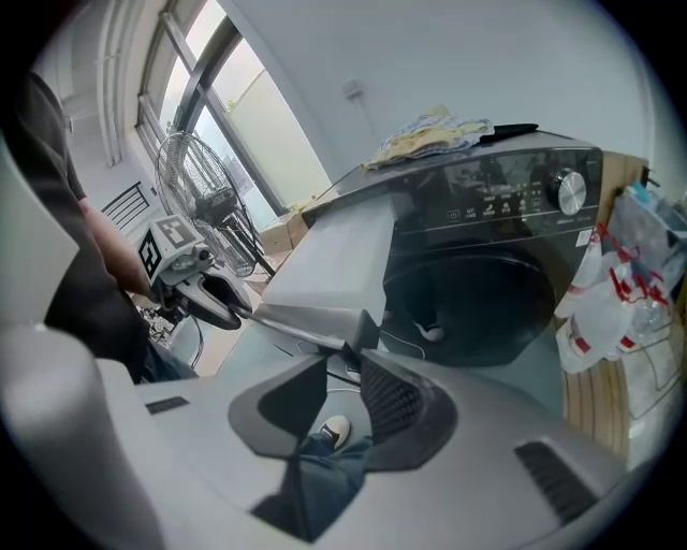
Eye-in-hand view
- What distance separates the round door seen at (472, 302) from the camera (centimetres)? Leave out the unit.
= 27.5
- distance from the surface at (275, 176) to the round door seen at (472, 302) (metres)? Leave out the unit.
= 1.928
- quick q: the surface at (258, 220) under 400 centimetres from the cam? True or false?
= True
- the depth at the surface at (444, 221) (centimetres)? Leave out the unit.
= 22.2
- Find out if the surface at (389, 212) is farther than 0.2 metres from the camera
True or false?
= True
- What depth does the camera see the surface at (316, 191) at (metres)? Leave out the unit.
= 1.498
